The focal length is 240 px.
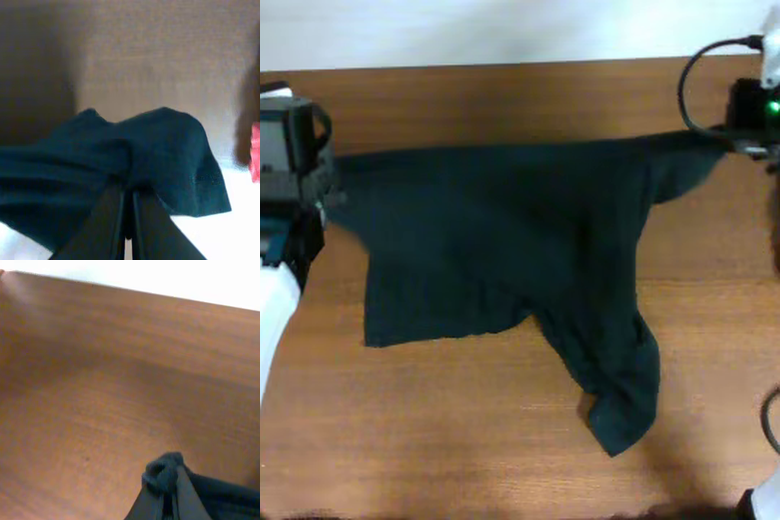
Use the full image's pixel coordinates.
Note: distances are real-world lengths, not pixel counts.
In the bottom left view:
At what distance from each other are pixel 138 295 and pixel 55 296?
0.175 metres

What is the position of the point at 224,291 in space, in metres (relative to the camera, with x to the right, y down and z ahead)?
(0.160, -0.168, 0.394)

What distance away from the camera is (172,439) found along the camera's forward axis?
1.108 ft

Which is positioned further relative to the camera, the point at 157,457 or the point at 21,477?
the point at 21,477

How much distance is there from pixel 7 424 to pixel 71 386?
0.374 feet

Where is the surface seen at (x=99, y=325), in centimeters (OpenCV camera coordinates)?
(-5.4, -11.8, 46.3)

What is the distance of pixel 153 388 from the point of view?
37.9 centimetres

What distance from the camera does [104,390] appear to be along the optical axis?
400 mm

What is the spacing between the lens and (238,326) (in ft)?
1.276

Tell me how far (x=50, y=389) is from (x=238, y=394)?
0.985ft

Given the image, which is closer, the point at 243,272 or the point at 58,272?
the point at 243,272

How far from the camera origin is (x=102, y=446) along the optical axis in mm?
360

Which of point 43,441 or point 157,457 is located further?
point 43,441

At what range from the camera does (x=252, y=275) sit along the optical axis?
346 millimetres

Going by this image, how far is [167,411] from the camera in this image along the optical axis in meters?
0.358

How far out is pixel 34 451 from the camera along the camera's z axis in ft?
1.263

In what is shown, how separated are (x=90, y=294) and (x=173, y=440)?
34.0cm
